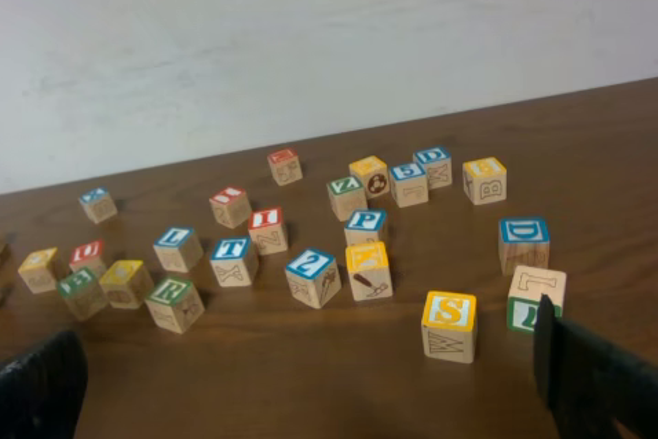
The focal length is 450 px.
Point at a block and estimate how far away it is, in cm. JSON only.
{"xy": [450, 307], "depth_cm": 27.8}
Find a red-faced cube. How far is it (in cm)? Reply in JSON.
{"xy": [267, 230], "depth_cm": 40.2}
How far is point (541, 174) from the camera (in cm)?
43.5
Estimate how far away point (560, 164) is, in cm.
44.2
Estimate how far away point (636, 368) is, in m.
0.071
